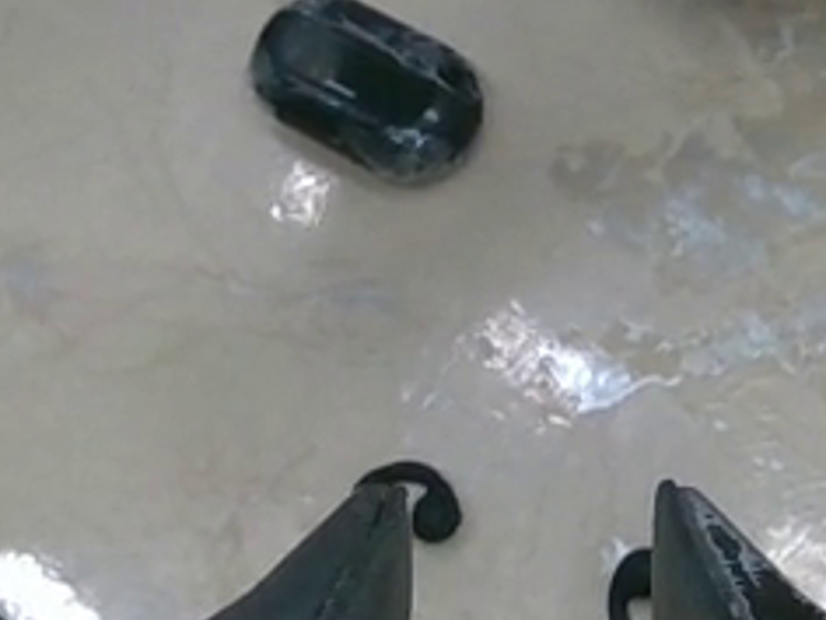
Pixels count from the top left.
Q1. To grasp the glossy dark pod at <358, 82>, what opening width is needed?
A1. 3.8cm

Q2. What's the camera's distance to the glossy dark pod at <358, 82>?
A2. 35.7cm

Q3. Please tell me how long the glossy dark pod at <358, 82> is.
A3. 6.4cm

